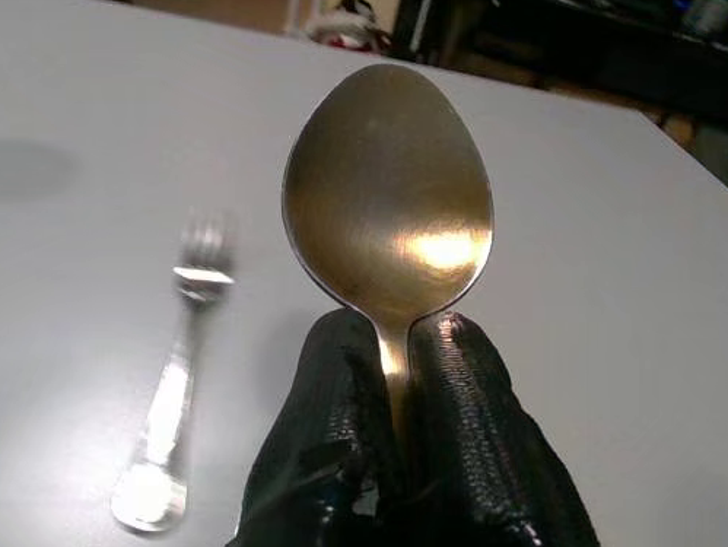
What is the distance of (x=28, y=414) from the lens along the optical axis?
0.723 feet

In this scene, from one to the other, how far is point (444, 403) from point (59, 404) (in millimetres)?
204

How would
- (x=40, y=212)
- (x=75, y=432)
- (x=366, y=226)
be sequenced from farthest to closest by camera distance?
(x=40, y=212) → (x=75, y=432) → (x=366, y=226)

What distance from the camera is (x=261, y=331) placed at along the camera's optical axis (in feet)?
0.92

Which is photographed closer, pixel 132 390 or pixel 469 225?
pixel 469 225

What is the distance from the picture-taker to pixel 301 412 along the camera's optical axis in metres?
0.07

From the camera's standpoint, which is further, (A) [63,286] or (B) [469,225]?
(A) [63,286]

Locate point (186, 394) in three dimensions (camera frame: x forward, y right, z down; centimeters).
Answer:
(24.3, -7.4, 5.1)

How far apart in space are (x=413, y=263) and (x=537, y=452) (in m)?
0.06

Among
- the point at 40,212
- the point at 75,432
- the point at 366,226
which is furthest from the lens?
the point at 40,212

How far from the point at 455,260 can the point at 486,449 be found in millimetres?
59

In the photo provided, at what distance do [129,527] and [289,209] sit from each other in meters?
0.14

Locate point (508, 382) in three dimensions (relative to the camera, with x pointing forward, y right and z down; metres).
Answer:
(0.086, 0.021, 0.016)

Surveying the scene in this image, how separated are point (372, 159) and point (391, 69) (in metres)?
0.02

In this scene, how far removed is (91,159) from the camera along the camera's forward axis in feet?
1.26

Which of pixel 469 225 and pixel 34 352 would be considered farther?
pixel 34 352

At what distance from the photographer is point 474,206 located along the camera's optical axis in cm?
12.6

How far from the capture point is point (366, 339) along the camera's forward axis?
9.2 centimetres

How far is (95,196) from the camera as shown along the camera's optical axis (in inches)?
13.73

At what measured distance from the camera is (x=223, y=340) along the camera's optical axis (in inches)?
10.69

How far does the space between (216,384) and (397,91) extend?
0.538 ft

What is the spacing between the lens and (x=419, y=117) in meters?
0.13

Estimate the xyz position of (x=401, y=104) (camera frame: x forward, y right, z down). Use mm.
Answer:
(130, 8, -37)
